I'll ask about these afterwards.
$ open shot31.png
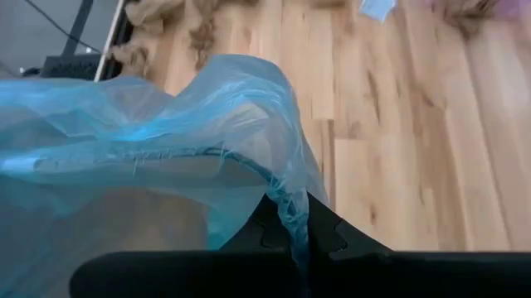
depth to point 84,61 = 80.7 cm
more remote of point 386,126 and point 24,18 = point 24,18
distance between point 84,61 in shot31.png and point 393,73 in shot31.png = 86.1 cm
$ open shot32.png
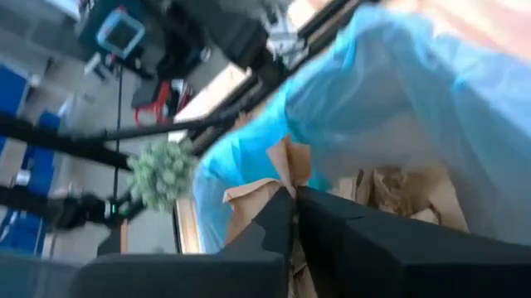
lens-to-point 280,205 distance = 8.5 cm
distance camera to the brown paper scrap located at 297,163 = 10.8 cm
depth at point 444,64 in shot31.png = 44.5 cm
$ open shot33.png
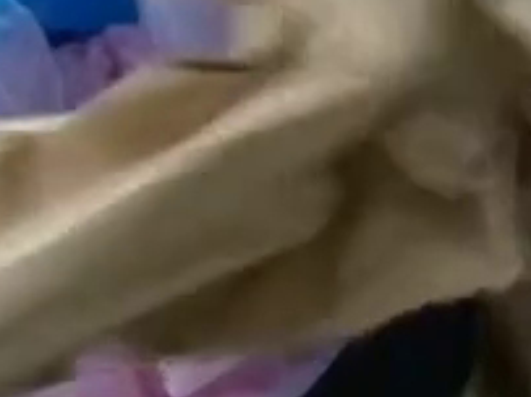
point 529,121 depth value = 7.6 cm
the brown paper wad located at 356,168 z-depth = 7.6 cm
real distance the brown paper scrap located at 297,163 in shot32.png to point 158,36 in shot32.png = 257.8 cm
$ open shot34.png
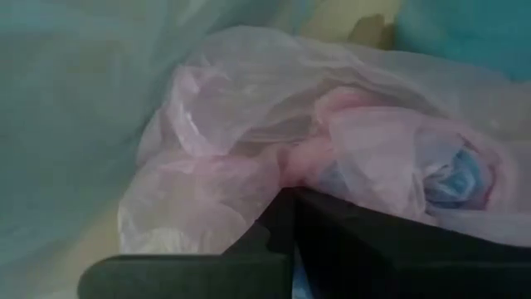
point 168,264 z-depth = 3.5 cm
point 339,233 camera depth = 6.3 cm
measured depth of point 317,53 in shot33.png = 7.1 cm
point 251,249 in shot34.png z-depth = 5.9 cm
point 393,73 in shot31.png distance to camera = 44.1 cm
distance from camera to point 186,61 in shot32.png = 251.4 cm
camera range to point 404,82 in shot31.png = 43.5 cm
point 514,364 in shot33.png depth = 8.0 cm
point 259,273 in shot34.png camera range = 3.6 cm
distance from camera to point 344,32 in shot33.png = 7.0 cm
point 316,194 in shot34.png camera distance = 9.5 cm
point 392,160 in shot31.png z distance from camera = 39.2 cm
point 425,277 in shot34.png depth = 3.6 cm
